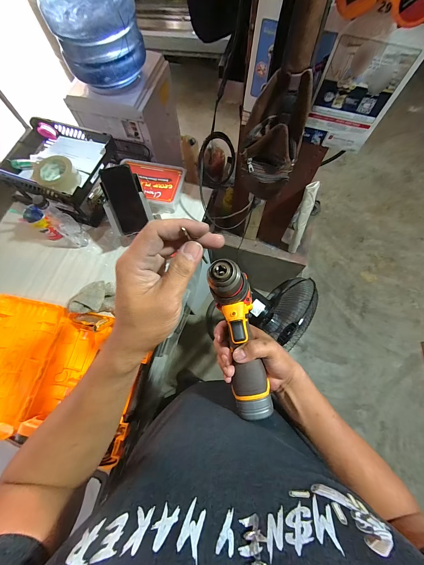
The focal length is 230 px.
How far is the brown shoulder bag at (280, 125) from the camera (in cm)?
55.7
